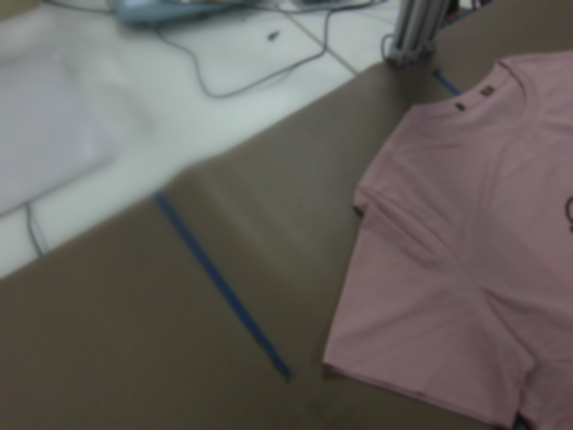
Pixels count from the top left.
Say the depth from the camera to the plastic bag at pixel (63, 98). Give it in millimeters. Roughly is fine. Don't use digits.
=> Six hundred ninety-five millimetres.
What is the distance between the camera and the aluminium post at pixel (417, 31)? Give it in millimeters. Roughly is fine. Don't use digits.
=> Five hundred forty millimetres.
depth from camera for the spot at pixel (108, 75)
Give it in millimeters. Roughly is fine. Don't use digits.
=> Seven hundred twenty-nine millimetres.
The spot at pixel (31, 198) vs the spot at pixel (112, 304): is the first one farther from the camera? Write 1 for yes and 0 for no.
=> 1
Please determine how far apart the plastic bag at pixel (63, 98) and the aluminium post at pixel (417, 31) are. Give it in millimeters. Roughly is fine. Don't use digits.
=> Five hundred sixty-seven millimetres.
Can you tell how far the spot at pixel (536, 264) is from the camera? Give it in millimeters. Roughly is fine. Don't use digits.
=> Four hundred thirty-five millimetres.
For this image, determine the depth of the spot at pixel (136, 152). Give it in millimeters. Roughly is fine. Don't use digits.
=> Six hundred forty-four millimetres.
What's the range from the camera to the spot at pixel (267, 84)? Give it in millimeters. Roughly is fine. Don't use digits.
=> Seven hundred twenty millimetres.
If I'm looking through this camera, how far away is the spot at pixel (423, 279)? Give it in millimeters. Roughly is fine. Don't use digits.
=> Four hundred twenty-nine millimetres.
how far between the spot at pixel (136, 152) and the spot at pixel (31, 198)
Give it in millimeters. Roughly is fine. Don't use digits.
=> One hundred sixty millimetres.
